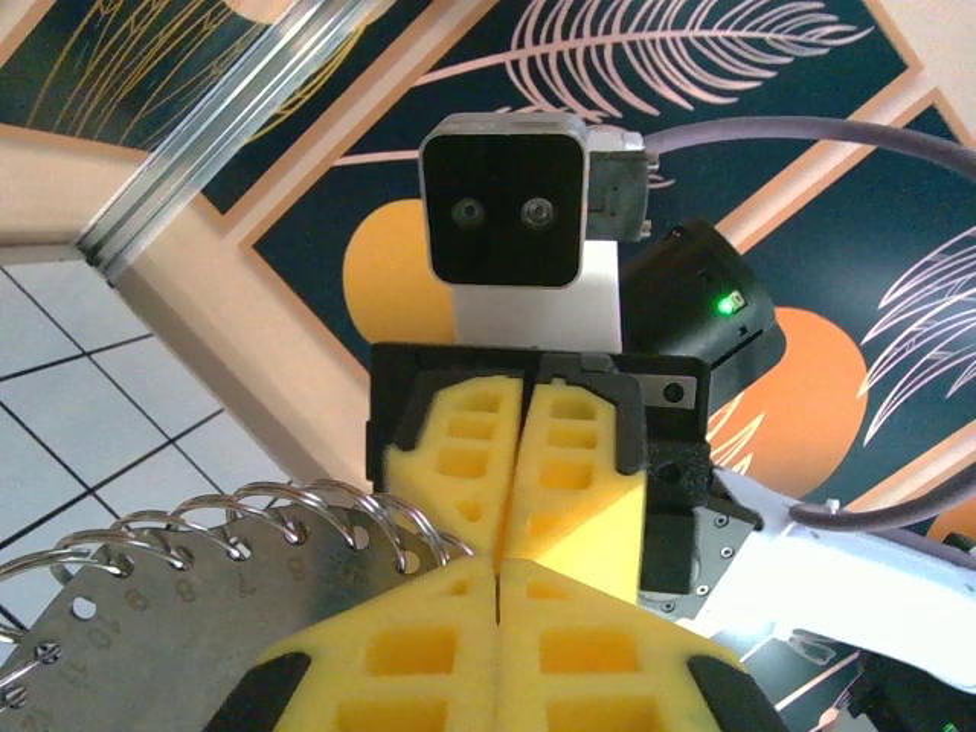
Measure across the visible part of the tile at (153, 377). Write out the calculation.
Physical size ~ 9.3 cm
Edges: (124, 347), (196, 421)
Size in the image = sqrt((196 - 124)**2 + (421 - 347)**2) = 103 px
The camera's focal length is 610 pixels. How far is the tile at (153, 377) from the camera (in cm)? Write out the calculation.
Distance from the camera = focal length * physical size / size in the image = 610 * 9.3 / 103 = 55.1 cm
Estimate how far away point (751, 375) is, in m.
0.256
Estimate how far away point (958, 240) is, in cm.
60.6
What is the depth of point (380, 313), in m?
0.665
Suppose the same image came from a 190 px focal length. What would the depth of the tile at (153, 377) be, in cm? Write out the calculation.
Distance from the camera = focal length * physical size / size in the image = 190 * 9.3 / 103 = 17.2 cm
